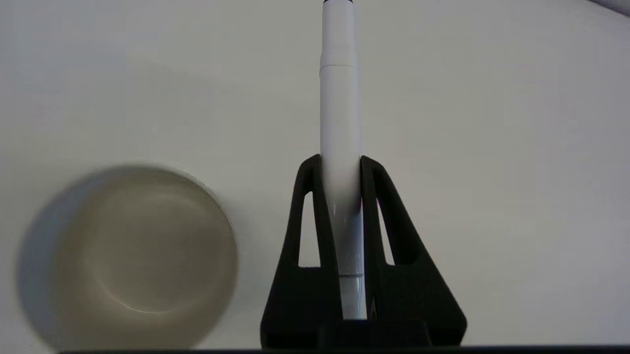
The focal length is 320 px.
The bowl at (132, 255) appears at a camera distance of 22.1 cm.
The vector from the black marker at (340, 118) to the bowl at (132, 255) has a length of 18.6 cm.
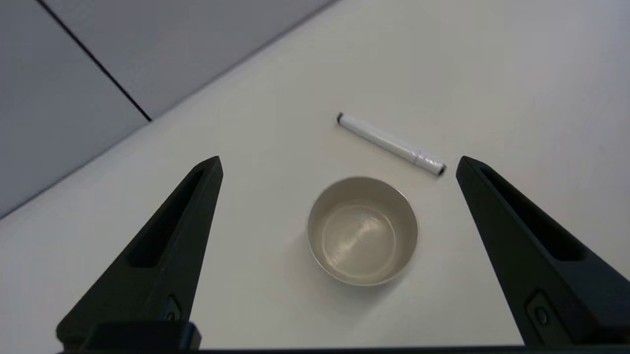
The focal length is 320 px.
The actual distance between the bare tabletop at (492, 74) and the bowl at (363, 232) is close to 30.0 cm.
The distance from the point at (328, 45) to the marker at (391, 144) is 20.2 cm.
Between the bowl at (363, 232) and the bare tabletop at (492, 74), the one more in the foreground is the bowl.
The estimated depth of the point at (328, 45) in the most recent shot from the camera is 49.5 cm.
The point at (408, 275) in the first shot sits 7.9 cm from the camera.
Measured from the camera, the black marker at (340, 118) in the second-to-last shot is 12.2 cm away.
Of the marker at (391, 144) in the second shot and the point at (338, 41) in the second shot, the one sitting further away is the point at (338, 41) in the second shot.
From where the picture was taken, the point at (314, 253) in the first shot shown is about 25.3 cm away.
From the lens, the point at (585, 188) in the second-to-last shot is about 31.8 cm away.
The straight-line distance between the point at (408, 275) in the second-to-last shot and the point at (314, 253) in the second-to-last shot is 17.9 cm.
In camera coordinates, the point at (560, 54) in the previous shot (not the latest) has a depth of 33.0 cm.
